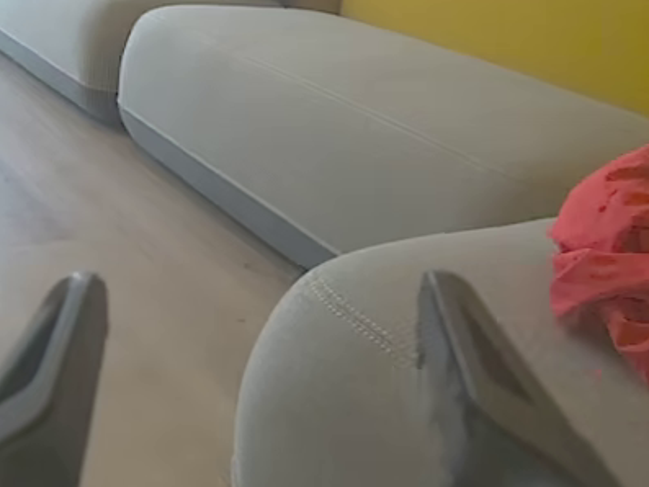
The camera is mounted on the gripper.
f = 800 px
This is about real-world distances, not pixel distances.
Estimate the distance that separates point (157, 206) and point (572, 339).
Roughly 1057 mm.
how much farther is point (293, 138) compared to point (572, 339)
Around 673 mm deeper.
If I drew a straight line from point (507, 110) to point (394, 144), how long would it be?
Around 178 mm.
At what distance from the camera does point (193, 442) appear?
Looks like 934 mm.
